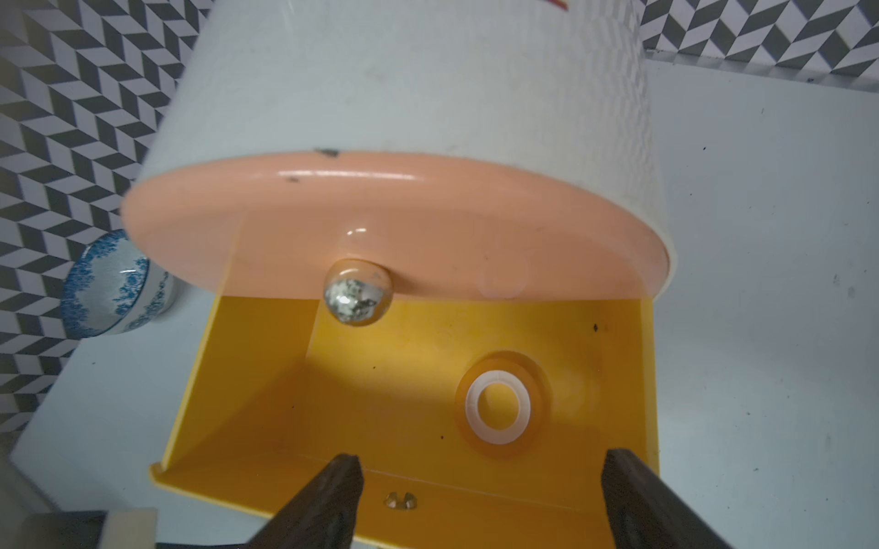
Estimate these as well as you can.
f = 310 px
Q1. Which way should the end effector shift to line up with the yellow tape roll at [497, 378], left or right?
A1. Right.

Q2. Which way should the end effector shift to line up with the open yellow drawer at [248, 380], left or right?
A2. Left.

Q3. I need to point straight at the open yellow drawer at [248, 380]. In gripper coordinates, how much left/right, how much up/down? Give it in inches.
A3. Left 5.2 in and down 1.7 in.

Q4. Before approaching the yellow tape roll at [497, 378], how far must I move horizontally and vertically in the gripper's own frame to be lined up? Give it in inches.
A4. Right 0.8 in and down 2.0 in.

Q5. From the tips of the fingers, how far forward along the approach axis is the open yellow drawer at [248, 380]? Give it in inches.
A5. 3.1 in.

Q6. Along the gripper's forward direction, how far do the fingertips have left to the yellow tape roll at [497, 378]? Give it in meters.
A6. 0.089 m.

